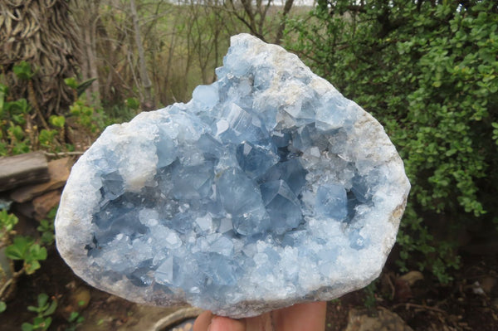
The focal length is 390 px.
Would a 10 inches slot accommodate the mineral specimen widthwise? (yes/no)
yes
